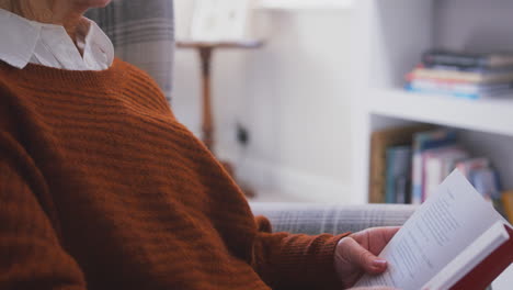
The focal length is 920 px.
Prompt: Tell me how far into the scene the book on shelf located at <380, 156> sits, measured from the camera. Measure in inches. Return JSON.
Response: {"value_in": 111.3}

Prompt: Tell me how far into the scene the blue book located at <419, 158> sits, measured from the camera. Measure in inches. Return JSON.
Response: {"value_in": 109.7}

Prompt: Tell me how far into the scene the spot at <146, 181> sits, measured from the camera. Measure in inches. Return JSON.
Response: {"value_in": 68.0}

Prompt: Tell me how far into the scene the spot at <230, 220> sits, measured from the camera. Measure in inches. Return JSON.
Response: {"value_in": 73.2}

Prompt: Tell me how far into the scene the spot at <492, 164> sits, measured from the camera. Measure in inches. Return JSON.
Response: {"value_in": 111.6}

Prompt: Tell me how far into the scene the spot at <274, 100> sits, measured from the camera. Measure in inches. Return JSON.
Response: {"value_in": 145.5}

